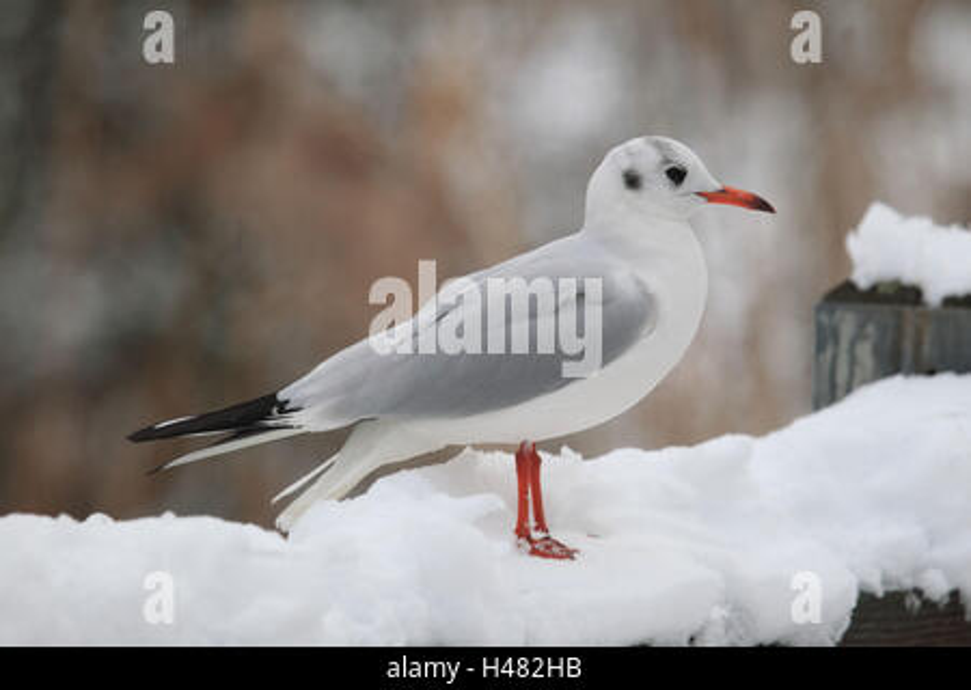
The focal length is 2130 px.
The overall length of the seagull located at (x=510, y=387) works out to 34.0 centimeters.
